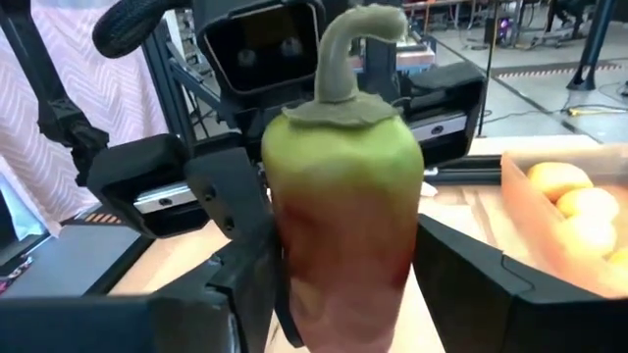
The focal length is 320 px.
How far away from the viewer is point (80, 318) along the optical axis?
3.7cm

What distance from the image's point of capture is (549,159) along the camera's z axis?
19.01 inches

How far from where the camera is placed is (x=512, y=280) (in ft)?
0.205

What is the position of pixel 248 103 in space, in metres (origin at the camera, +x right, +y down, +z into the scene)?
(-0.031, -0.035, 0.153)

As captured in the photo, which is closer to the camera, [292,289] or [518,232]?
[292,289]

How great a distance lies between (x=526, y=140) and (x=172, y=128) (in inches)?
27.33

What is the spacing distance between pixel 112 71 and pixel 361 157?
2.844m

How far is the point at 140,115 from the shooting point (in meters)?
2.623

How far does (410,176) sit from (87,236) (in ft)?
8.523

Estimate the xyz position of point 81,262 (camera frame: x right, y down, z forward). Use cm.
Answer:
(-139.4, 51.2, 190.1)

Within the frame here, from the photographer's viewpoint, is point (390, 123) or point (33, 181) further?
point (33, 181)

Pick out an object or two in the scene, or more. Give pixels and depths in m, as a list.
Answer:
- stem (343, 50): 0.077 m

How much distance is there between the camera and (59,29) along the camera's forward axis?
78.36 inches

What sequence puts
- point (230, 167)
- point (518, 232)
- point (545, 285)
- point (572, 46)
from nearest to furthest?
point (545, 285)
point (230, 167)
point (518, 232)
point (572, 46)

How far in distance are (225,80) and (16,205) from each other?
273.2cm

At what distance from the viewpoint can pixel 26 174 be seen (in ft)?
6.643

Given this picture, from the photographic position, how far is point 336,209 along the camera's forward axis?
7.7 cm

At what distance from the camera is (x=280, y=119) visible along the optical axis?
0.276 feet
